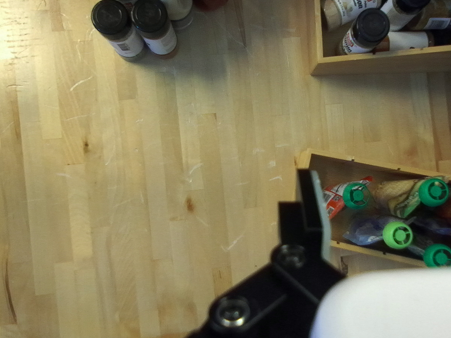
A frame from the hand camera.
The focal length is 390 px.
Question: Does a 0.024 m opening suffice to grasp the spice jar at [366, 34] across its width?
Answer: no

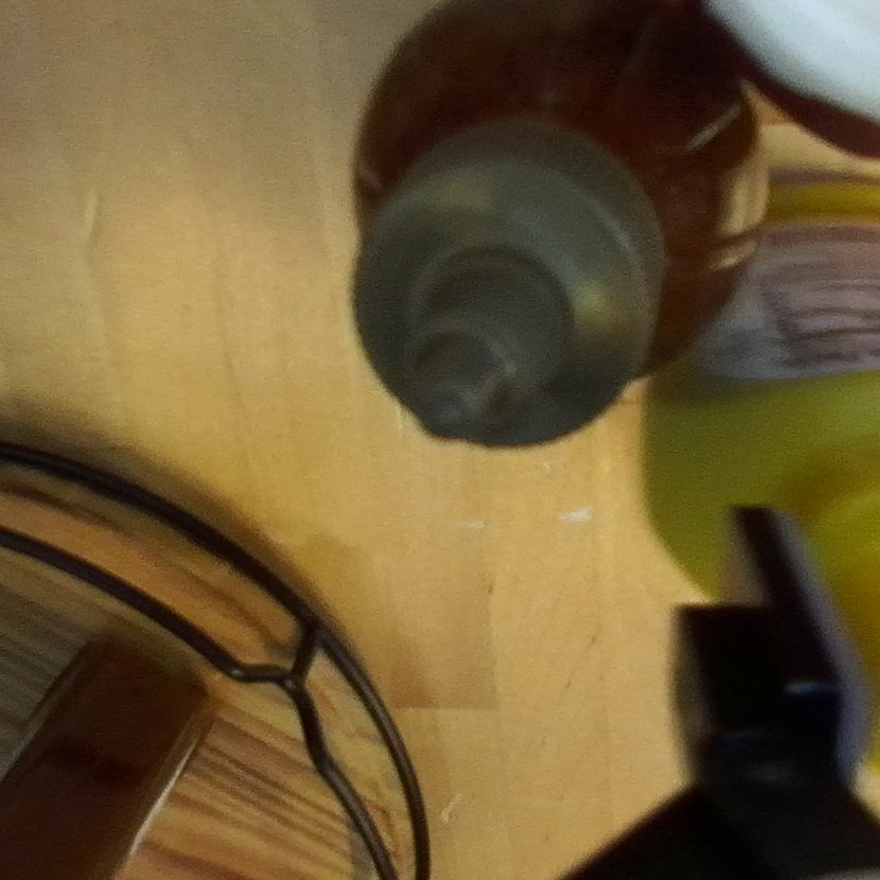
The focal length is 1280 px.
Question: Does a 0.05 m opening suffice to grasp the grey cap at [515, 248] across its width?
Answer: yes

